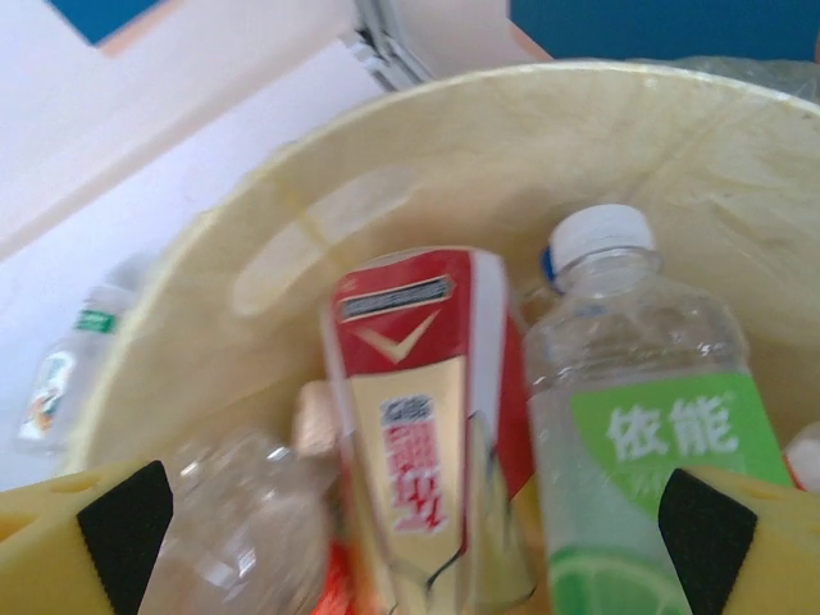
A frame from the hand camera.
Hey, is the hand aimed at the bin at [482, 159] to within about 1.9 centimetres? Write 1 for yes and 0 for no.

0

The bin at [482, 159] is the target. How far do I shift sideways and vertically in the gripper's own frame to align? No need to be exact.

right by 3 centimetres, up by 4 centimetres

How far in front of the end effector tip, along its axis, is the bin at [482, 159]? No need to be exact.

13 centimetres

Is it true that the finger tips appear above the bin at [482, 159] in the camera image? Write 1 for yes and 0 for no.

0

